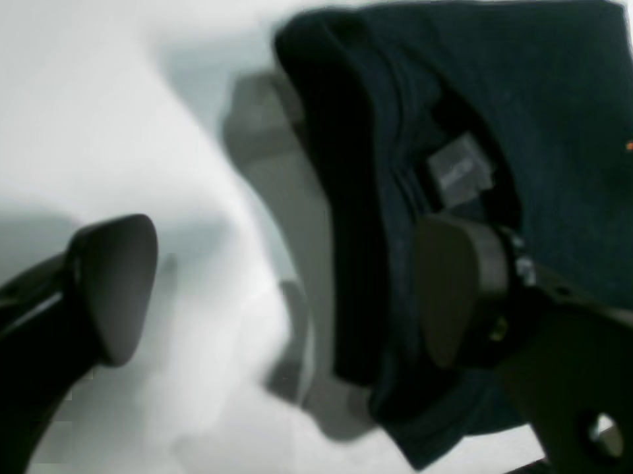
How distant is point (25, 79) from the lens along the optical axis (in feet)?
0.419

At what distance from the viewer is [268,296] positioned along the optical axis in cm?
15.6

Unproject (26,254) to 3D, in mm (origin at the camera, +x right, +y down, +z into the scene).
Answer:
(-106, 6, 123)

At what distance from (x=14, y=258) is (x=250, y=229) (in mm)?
88

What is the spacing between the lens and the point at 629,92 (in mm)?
293

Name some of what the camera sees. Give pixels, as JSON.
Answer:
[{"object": "T-shirt", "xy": [553, 132]}]

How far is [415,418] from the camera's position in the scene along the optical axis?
0.491 ft

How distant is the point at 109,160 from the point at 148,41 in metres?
0.056

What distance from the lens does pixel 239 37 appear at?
0.546 ft

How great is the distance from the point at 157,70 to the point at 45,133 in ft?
0.169

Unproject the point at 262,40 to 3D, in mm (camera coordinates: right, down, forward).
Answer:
(-26, -94, 170)

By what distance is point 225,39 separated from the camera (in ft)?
0.537

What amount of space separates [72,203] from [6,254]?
2.8 centimetres

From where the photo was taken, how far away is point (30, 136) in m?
0.126

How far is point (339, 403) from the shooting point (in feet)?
0.537
